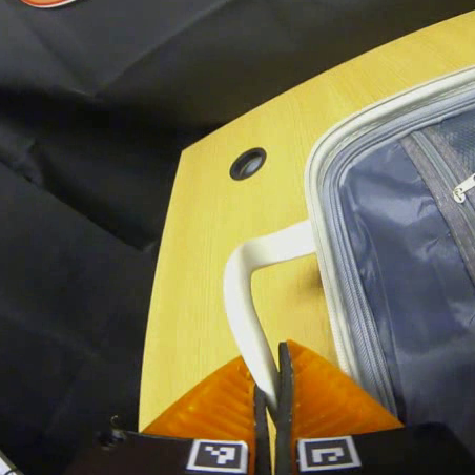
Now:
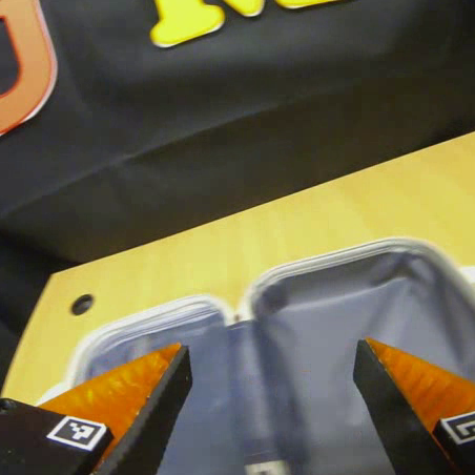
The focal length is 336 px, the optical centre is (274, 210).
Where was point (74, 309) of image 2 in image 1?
[235, 174]
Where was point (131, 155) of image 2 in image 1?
out of view
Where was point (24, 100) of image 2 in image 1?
out of view
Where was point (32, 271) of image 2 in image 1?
[151, 161]
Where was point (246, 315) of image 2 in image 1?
out of view
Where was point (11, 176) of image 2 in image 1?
[114, 33]
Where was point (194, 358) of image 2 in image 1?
out of view
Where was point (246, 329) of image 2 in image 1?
out of view
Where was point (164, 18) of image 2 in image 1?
out of view
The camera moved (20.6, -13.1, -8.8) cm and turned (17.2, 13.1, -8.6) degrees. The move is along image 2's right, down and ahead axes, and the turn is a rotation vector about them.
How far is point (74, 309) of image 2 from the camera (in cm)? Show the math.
In image 1: (235, 174)
Lens distortion: too large to triangulate
Depth ≈ 46.5 cm
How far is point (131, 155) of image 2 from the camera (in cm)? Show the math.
In image 1: out of view, so can't triangulate
Depth ≈ 50.3 cm
